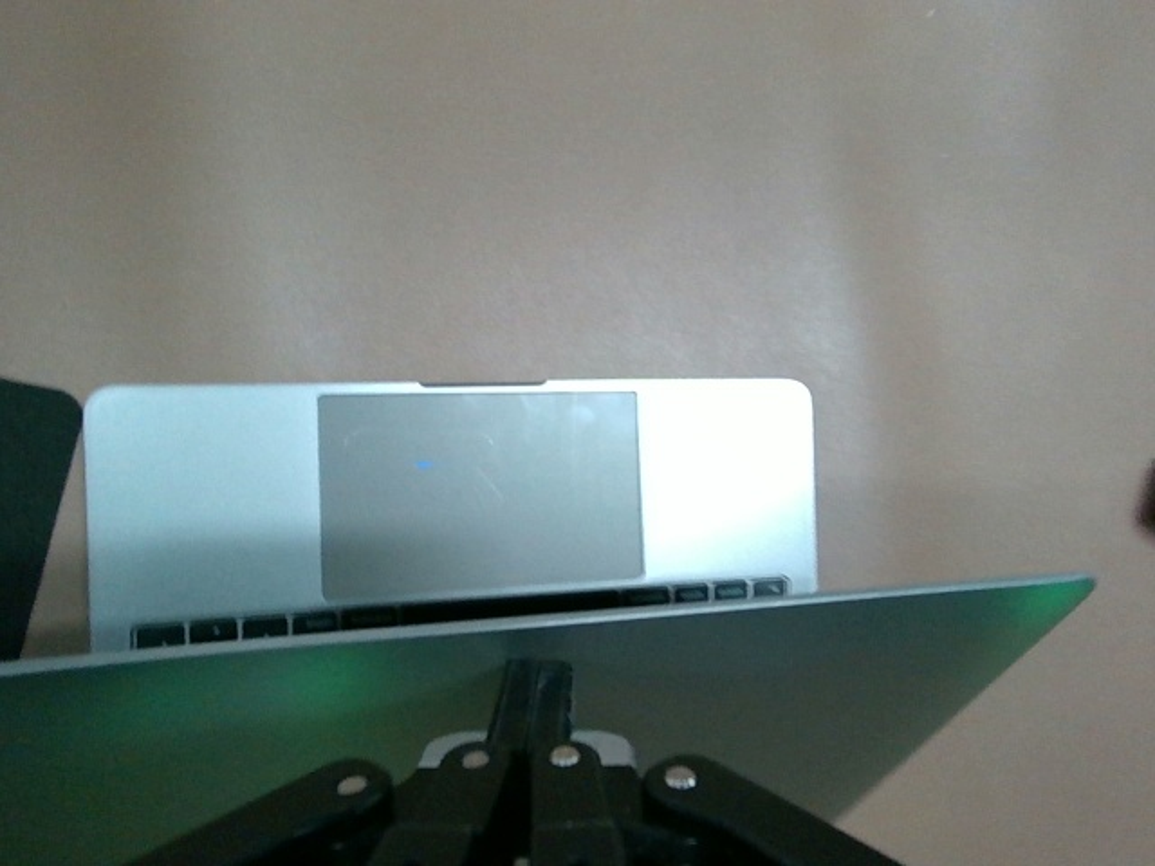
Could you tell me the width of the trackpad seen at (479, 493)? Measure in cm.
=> 8.4cm
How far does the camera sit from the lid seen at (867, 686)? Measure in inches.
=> 7.7in
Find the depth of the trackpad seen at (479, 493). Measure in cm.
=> 29.8cm
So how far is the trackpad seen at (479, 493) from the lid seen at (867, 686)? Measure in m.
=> 0.167m
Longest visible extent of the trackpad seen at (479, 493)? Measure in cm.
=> 13.5cm
